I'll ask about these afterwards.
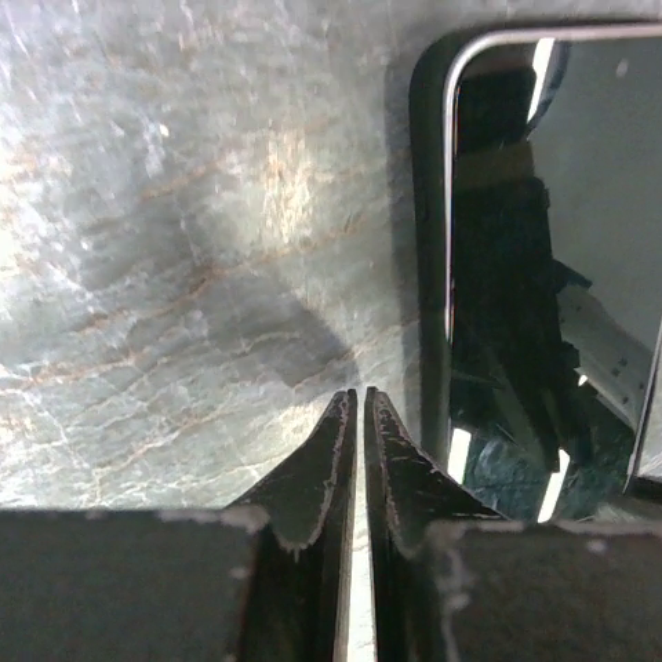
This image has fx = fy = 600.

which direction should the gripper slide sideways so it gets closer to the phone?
right
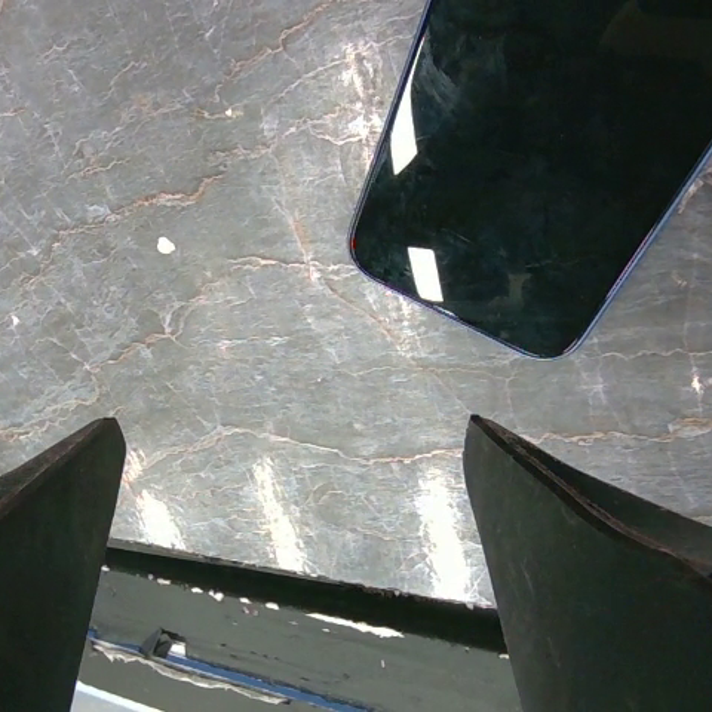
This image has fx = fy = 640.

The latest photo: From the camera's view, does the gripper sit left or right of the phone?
left
